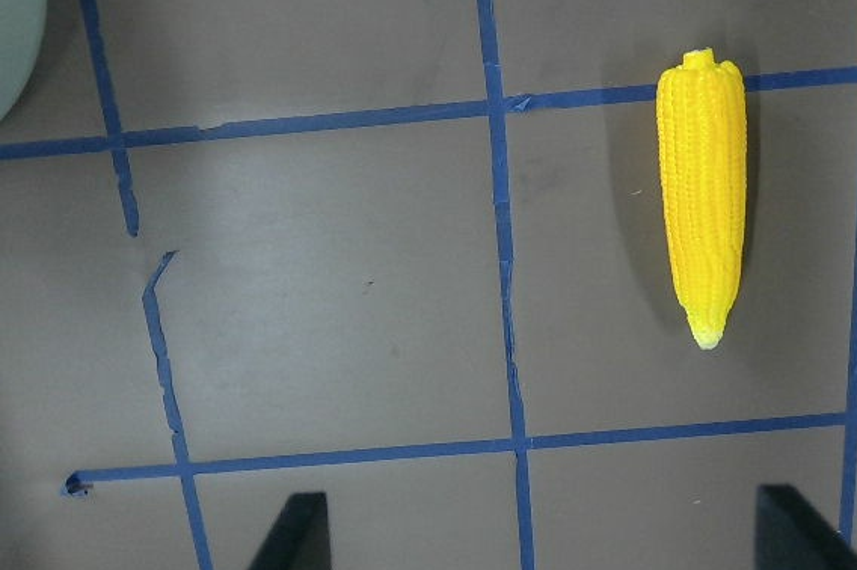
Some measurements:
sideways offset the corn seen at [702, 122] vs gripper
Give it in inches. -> right 4.3in
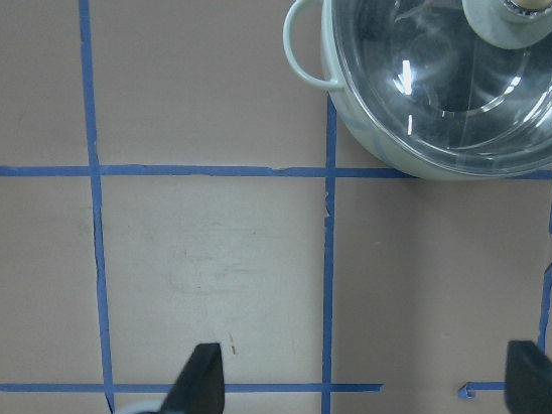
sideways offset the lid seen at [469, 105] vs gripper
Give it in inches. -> right 4.3in
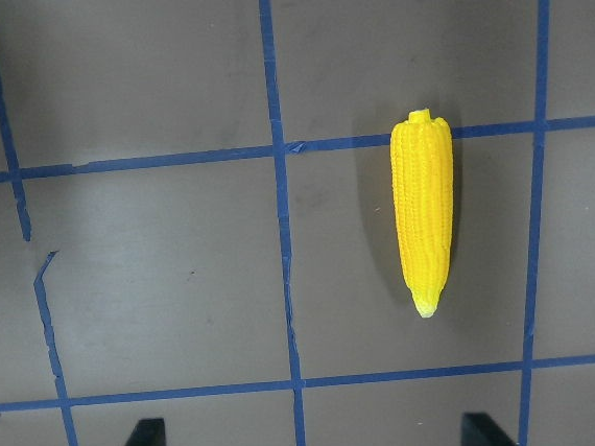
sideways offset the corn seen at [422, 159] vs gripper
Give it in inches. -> right 4.2in
